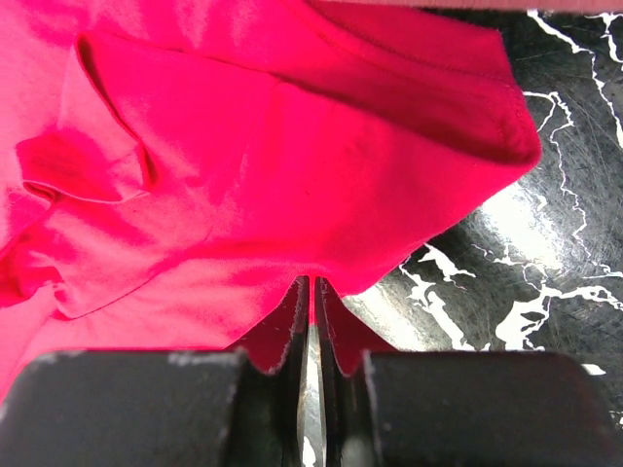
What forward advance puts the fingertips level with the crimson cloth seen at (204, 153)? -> 5.7 cm
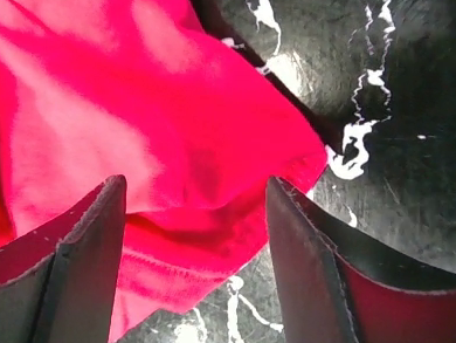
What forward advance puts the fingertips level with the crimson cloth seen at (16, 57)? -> 4.6 cm
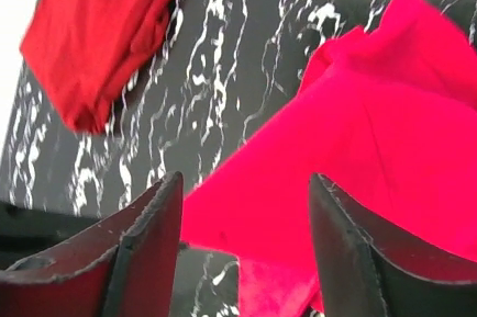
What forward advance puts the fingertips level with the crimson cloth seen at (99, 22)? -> 35.5 cm
